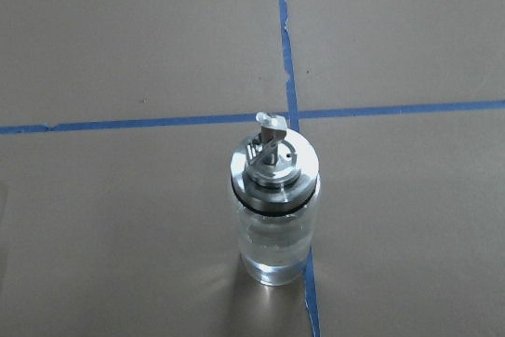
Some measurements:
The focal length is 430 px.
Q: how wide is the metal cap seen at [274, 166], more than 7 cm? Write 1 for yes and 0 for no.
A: 0
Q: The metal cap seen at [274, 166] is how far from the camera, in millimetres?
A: The distance between the lens and the metal cap seen at [274, 166] is 226 mm.
